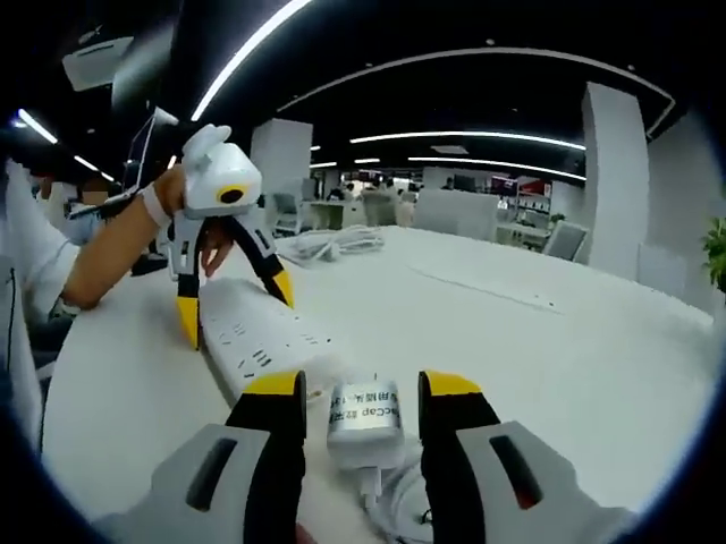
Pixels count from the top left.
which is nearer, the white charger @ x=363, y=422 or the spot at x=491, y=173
The white charger @ x=363, y=422 is closer to the camera.

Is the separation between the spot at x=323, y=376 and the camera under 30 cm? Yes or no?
Yes

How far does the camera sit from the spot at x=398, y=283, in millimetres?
388 mm, roughly.

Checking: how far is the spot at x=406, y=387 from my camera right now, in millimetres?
The camera is 168 mm from the spot at x=406, y=387.

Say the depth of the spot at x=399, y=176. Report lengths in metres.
Roughly 4.990 m.

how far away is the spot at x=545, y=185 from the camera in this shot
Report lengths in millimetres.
Depth: 3735 mm.

